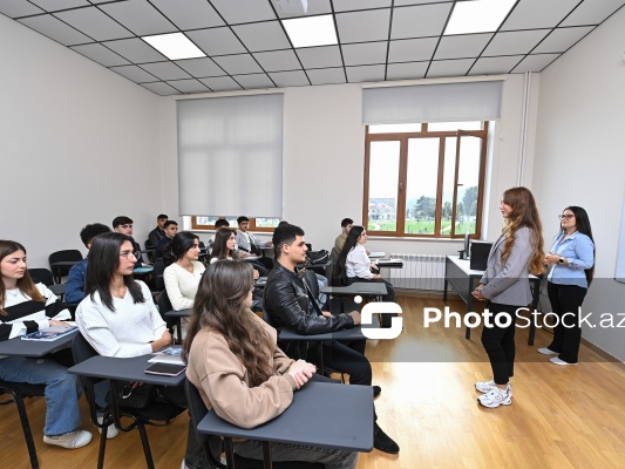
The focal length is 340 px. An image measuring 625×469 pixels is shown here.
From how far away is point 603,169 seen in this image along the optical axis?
138 inches

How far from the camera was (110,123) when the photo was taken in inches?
195

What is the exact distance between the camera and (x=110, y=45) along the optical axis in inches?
162

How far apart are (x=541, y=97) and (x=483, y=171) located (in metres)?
1.22

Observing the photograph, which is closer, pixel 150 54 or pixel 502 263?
pixel 502 263

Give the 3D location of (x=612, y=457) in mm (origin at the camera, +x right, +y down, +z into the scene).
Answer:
(1790, 1334, 2054)

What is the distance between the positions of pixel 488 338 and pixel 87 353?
262cm

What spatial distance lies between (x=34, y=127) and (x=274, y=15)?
3050mm

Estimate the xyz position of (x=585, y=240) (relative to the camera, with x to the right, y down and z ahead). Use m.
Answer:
(2.48, 0.06, 3.12)

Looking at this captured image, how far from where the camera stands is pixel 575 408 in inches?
100

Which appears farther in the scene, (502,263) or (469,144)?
(469,144)

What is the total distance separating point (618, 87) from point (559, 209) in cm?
149

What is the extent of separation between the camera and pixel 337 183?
18.6 ft

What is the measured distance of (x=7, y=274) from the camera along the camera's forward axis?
199cm

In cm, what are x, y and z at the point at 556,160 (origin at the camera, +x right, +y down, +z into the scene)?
(315, -97, 443)

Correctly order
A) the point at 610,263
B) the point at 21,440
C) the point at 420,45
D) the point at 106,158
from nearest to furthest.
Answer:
the point at 21,440 → the point at 610,263 → the point at 420,45 → the point at 106,158

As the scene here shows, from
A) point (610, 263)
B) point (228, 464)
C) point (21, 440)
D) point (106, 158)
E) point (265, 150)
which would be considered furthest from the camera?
point (265, 150)

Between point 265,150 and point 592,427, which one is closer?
point 592,427

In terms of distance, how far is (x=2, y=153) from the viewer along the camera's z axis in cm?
348

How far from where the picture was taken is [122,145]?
5.22 metres

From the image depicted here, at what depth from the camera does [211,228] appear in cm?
644

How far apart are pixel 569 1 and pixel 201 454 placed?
15.5ft

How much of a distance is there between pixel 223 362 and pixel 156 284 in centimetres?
283
